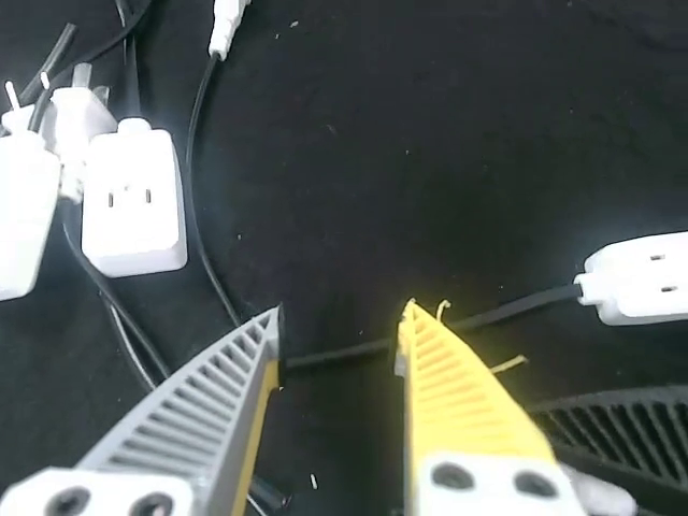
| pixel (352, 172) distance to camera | 8 inches |
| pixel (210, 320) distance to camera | 7 inches |
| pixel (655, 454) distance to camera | 4 inches |
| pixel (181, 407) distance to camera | 4 inches |
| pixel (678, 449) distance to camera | 4 inches |
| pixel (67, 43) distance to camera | 8 inches |
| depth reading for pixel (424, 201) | 8 inches |
